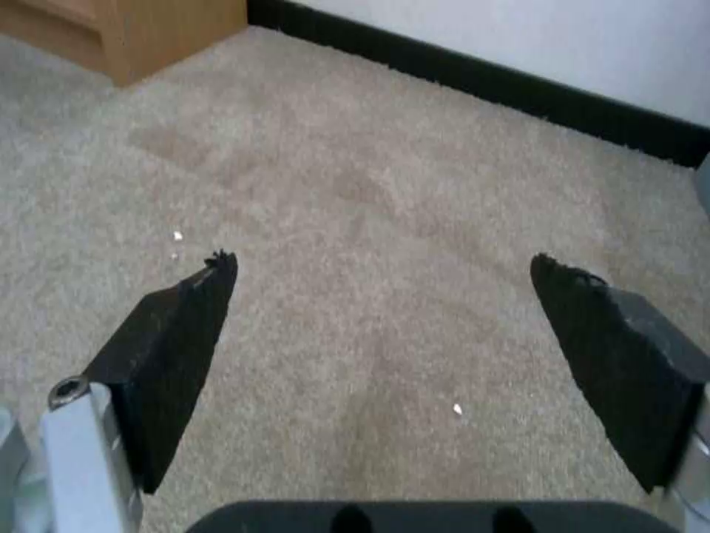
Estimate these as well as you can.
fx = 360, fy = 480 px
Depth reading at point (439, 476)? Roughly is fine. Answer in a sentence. I'd say 10 inches.
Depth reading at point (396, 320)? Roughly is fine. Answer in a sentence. I'd say 13 inches.
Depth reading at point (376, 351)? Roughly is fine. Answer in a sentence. I'd say 12 inches.
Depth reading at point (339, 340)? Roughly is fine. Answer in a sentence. I'd say 12 inches.
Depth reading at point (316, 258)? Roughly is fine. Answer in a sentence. I'd say 14 inches.
